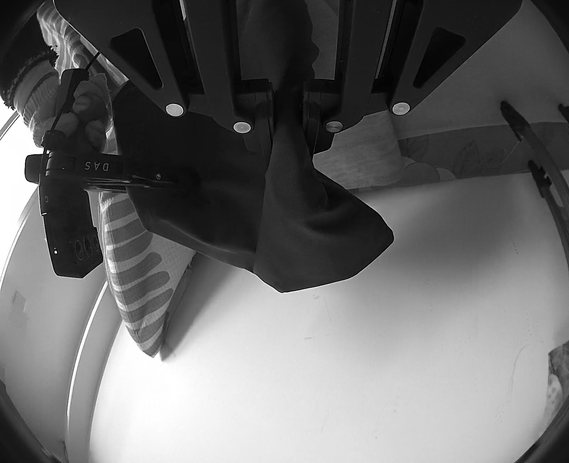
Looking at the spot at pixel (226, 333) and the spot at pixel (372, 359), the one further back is the spot at pixel (226, 333).
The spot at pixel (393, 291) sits 21.9 cm from the camera.
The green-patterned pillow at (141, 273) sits 36.9 cm from the camera.
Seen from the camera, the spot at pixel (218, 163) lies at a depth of 17.5 cm.
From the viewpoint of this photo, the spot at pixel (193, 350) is 33.7 cm away.
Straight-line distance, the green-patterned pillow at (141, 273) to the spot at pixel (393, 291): 44.7 cm.
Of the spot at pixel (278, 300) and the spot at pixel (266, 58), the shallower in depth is the spot at pixel (266, 58).
